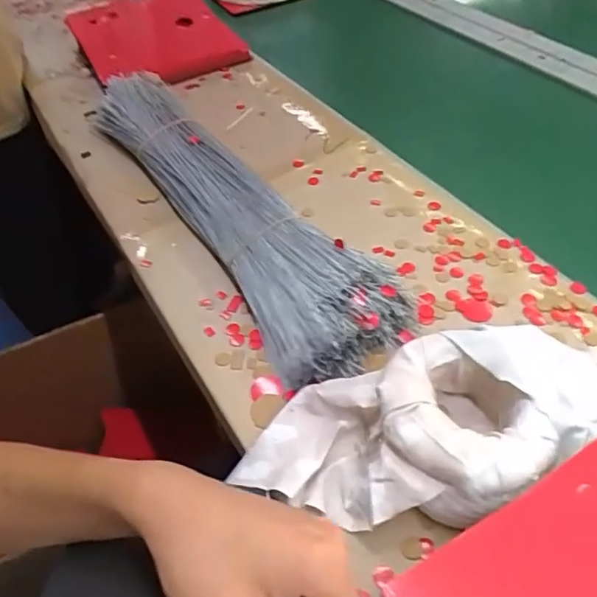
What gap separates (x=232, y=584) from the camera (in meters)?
0.223

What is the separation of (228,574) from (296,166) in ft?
1.762

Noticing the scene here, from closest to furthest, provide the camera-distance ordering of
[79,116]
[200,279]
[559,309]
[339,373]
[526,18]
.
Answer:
[339,373] → [559,309] → [200,279] → [79,116] → [526,18]

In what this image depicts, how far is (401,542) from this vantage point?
36.8 cm

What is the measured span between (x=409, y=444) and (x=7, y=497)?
24.7cm

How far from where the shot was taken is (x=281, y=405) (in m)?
0.441

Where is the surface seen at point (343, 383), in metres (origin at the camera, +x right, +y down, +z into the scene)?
(0.036, 0.068, 0.436)

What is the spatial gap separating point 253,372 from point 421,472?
171 mm

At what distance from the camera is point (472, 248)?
0.550 meters

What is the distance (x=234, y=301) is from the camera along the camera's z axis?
527 mm

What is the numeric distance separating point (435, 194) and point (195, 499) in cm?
45.7

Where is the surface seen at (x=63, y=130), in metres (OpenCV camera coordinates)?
(-0.328, -0.233, 0.764)

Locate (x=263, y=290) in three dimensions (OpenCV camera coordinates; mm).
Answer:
(-31, -7, 485)

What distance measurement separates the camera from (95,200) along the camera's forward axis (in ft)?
2.132

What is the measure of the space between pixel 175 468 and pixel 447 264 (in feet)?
1.166

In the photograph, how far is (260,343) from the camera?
492mm

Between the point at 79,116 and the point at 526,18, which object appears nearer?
the point at 79,116

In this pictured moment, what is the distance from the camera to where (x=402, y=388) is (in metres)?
0.380

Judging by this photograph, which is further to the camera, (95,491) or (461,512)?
(461,512)

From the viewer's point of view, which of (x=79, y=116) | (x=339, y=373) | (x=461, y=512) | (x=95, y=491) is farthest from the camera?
(x=79, y=116)

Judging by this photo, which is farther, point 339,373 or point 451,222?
point 451,222

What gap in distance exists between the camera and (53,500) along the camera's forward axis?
0.307 metres

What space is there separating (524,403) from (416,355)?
0.254ft
